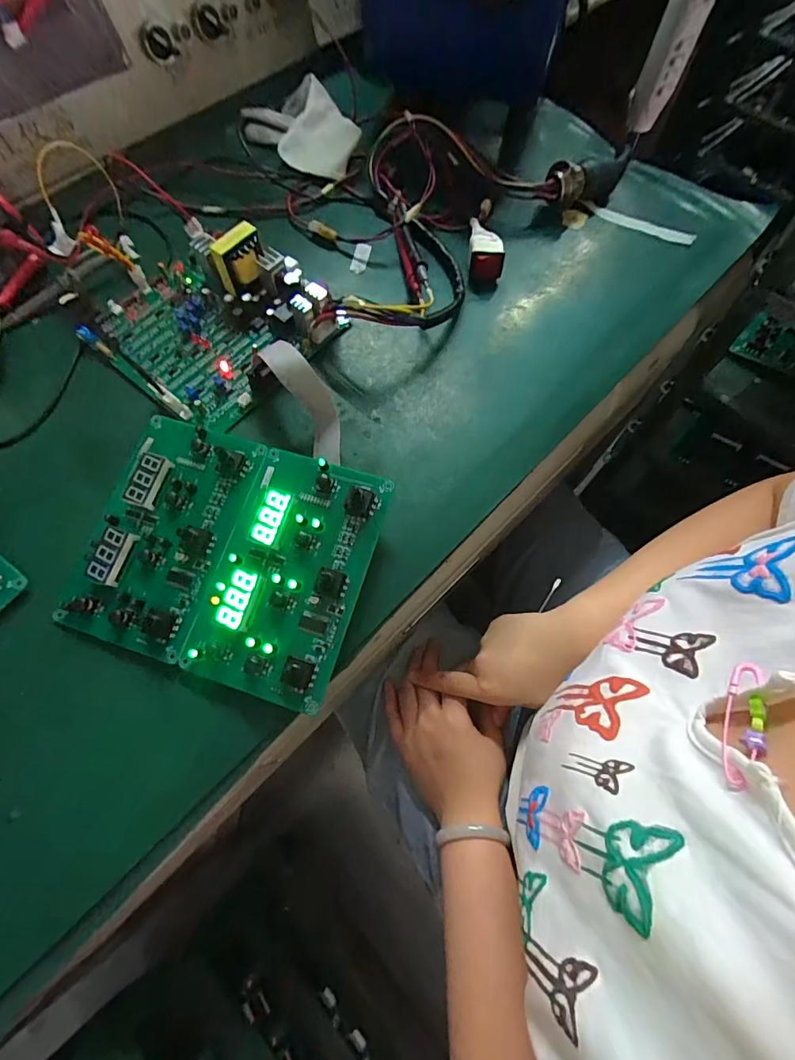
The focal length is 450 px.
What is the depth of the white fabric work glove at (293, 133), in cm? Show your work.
Opposite edges: (240, 113), (361, 136)
True size ≈ 13.9 cm
Size in the image = √((361 − 240)² + (136 − 113)²) = 123 px
Distance = focal length × true size ÷ size in the image = 450 × 13.9 ÷ 123 = 50.9 cm
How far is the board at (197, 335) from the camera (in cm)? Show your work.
Opposite edges: (77, 329), (348, 329)
True size ≈ 24.4 cm
Size in the image = 348 − 77 = 271 px
Distance = focal length × true size ÷ size in the image = 450 × 24.4 ÷ 271 = 40.5 cm
